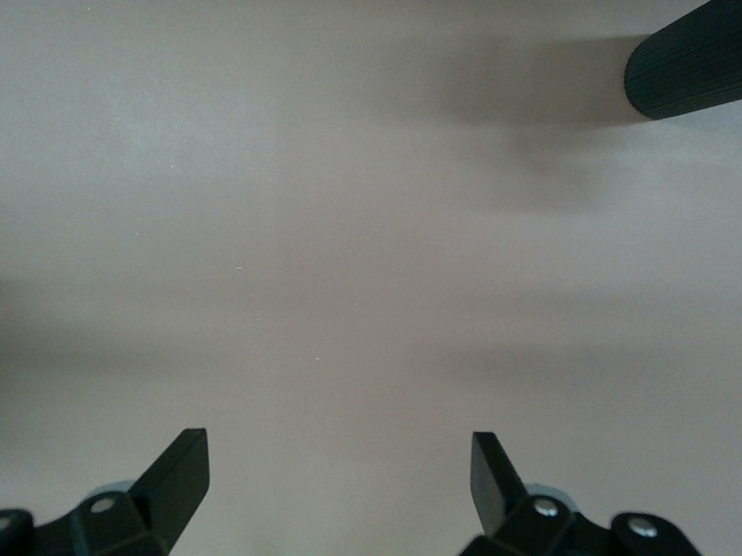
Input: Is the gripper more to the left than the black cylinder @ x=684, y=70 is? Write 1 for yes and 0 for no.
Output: 1
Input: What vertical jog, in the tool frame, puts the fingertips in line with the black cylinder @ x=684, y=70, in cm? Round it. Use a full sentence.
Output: In the wrist camera image, the vertical offset of the black cylinder @ x=684, y=70 from the gripper's pointing line is 22 centimeters up.
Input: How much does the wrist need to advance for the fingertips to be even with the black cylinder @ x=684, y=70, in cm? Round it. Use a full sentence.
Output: The along-axis distance from the fingertips to the black cylinder @ x=684, y=70 works out to 26 centimeters.
